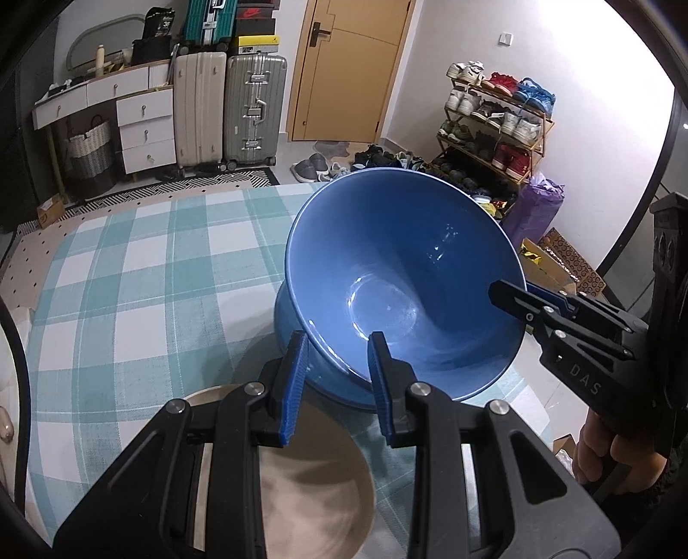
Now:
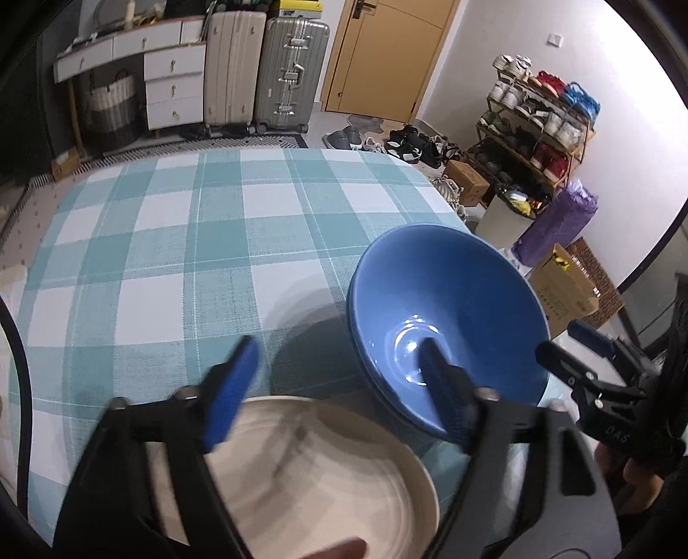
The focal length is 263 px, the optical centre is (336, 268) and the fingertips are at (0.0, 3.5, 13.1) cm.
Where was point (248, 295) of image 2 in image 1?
[215, 316]
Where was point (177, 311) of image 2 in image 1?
[161, 333]
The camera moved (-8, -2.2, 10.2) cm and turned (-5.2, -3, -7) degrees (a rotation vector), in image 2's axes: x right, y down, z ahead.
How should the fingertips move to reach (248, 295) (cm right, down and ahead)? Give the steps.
In image 1: (215, 316)
Lens distortion: too large to triangulate
Depth by eye ≈ 29.2 cm
Right of the camera ≈ -10.2 cm
Down from the camera ≈ 3.1 cm
From the fingertips = (right, down, depth) − fingertips = (-10.2, 3.1, 29.2) − (0.0, 3.5, 13.1) = (-10.2, -0.4, 16.1) cm
Would closing now pinch that exact spot? no
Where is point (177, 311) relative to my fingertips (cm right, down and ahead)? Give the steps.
In image 1: (161, 333)
Lens distortion: too large to triangulate
Depth by eye ≈ 25.4 cm
Right of the camera ≈ -17.8 cm
Down from the camera ≈ 4.9 cm
From the fingertips = (right, down, depth) − fingertips = (-17.8, 4.9, 25.4) − (0.0, 3.5, 13.1) = (-17.8, 1.4, 12.3) cm
Would closing now pinch that exact spot? no
